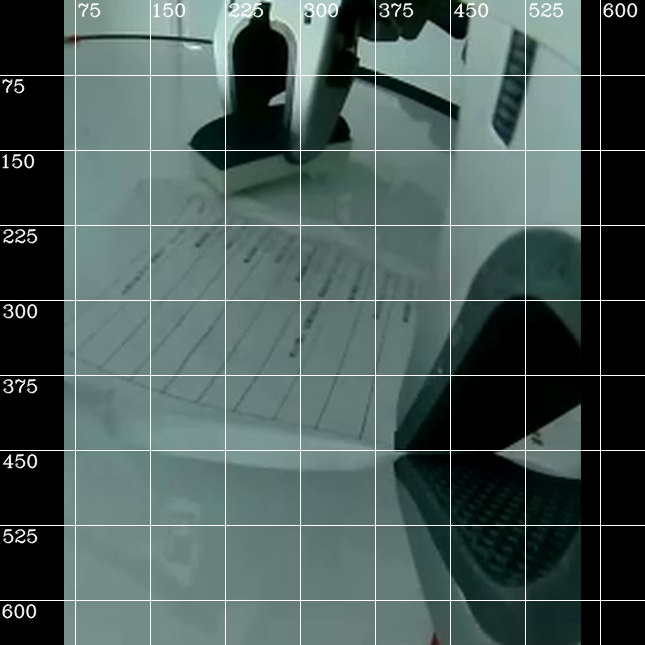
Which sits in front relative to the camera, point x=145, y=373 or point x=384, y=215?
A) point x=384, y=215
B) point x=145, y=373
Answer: B) point x=145, y=373
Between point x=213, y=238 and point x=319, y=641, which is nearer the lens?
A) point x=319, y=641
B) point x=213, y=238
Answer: A) point x=319, y=641
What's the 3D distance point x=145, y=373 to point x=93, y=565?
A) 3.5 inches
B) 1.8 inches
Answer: A) 3.5 inches
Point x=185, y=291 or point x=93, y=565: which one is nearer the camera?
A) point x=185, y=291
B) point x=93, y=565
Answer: B) point x=93, y=565
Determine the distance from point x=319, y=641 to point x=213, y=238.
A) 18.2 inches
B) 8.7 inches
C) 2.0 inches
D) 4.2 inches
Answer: B) 8.7 inches
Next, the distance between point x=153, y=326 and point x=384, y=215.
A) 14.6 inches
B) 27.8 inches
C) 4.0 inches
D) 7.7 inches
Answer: D) 7.7 inches
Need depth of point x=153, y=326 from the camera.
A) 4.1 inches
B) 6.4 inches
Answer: B) 6.4 inches
